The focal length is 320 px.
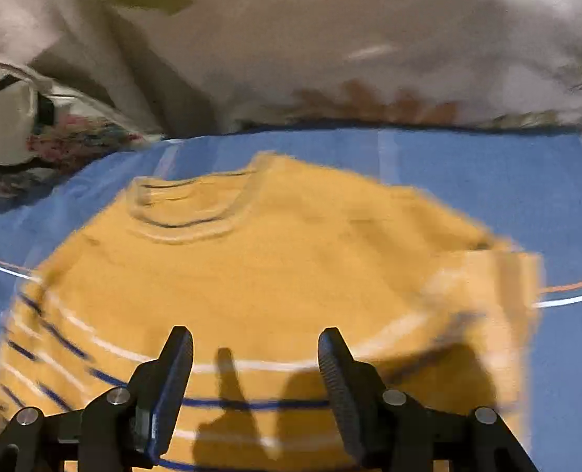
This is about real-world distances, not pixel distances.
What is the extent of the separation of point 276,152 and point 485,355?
8.74 inches

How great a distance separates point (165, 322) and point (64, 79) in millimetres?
320

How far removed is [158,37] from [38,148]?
0.218m

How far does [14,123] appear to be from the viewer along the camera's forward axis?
236 millimetres

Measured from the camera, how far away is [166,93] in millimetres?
320

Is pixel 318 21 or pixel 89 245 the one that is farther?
pixel 89 245

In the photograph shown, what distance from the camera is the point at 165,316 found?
0.189 metres

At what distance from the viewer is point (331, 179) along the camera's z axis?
22.3 cm

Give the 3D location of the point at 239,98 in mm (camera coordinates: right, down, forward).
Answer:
(-46, -129, 280)

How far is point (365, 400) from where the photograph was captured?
0.079 metres

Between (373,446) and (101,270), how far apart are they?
237mm

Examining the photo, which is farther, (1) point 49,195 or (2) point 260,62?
(1) point 49,195

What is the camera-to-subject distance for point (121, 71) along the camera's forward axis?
0.916 ft

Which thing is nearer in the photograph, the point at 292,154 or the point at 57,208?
the point at 292,154

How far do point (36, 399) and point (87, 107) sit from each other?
313 mm

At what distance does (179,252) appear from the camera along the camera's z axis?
20.7 cm

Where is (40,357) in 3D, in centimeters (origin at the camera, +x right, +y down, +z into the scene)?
(-19.5, 9.6, 18.3)

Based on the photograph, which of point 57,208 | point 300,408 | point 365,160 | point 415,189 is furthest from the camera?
point 57,208

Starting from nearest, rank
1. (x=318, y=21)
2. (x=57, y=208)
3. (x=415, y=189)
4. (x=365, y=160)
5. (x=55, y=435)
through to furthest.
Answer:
(x=55, y=435)
(x=318, y=21)
(x=415, y=189)
(x=365, y=160)
(x=57, y=208)

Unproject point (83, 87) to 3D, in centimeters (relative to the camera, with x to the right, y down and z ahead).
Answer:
(-24.2, -18.4, 29.8)

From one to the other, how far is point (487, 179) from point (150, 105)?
1.182 ft

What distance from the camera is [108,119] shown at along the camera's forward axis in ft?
1.071

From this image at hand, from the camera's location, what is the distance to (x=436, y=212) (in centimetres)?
19.3
